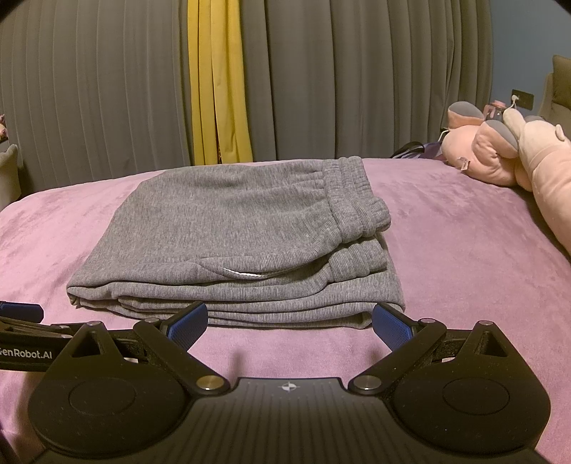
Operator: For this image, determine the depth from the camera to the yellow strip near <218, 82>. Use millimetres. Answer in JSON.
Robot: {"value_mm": 1005}
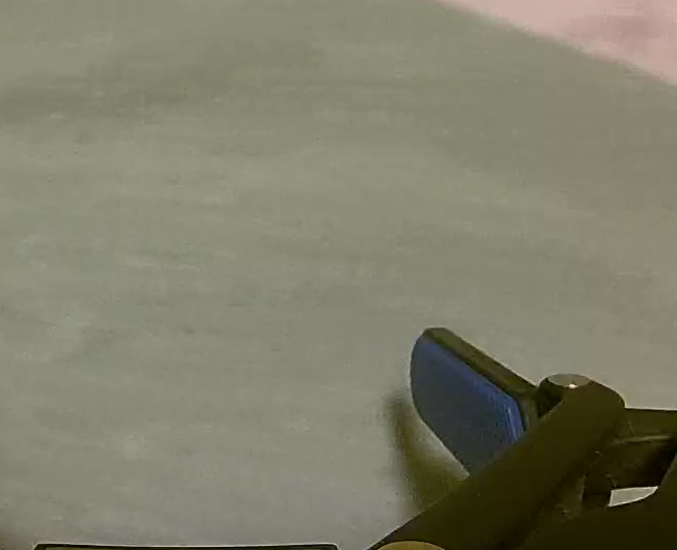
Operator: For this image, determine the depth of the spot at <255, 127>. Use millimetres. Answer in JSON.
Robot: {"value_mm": 218}
